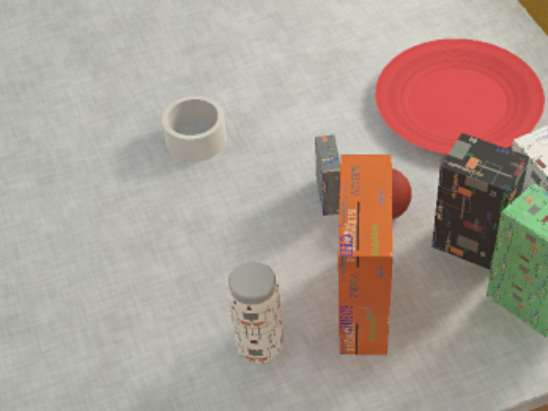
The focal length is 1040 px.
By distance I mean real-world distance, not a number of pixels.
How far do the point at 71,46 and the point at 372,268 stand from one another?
795 mm

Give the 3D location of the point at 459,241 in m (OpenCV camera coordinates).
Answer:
(0.250, 0.049, 1.388)

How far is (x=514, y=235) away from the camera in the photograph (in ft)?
4.088

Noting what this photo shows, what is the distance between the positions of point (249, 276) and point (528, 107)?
58.9cm

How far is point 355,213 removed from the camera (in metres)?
1.205

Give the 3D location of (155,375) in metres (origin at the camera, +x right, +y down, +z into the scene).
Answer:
(-0.152, 0.217, 1.317)

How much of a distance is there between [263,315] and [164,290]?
0.714 ft

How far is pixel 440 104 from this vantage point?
1604mm

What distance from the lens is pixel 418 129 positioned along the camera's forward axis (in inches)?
61.51

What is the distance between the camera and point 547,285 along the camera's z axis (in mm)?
1254

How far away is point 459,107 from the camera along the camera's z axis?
5.240ft

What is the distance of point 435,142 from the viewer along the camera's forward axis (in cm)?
153.9

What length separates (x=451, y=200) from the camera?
4.390 feet
